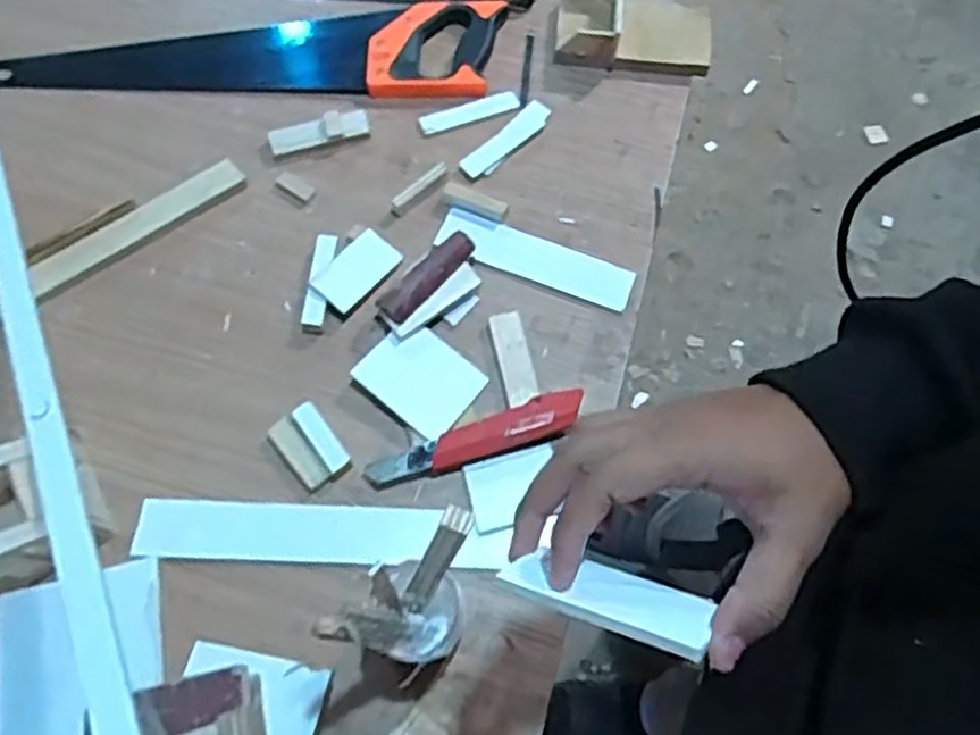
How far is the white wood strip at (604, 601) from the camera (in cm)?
33.2
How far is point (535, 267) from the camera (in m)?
0.75
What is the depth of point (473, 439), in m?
0.66
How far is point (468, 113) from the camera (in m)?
0.83
